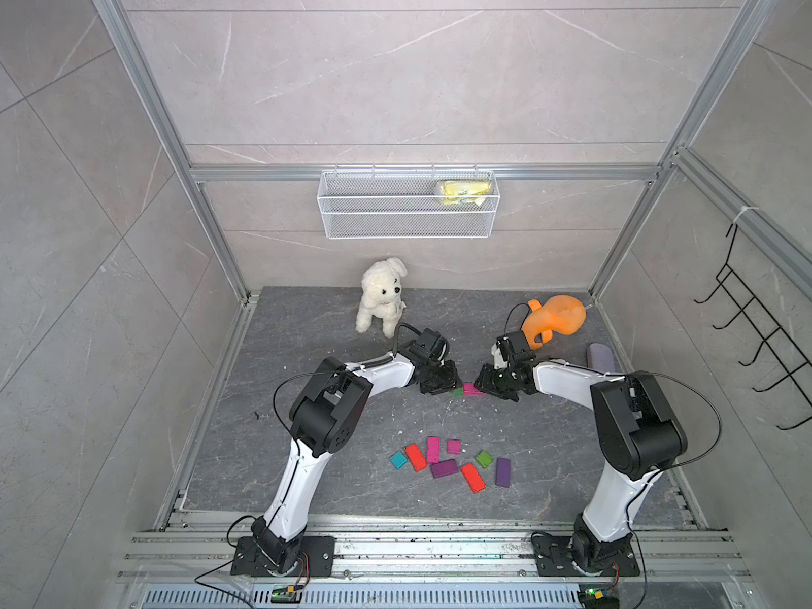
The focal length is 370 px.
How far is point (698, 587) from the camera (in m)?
0.721
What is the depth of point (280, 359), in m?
1.068
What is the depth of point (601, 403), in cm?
52.1
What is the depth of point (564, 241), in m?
1.116
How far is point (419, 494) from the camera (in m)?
0.834
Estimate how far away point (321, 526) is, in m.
0.811
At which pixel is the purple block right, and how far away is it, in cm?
(503, 468), 87.0 cm
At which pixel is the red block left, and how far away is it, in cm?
(418, 461), 87.1 cm
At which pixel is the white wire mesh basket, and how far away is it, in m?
(433, 204), 0.910 m
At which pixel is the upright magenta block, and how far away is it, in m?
(432, 443), 0.888 m
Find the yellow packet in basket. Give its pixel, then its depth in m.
(476, 192), 0.861 m
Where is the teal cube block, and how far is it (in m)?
(398, 460), 0.869 m
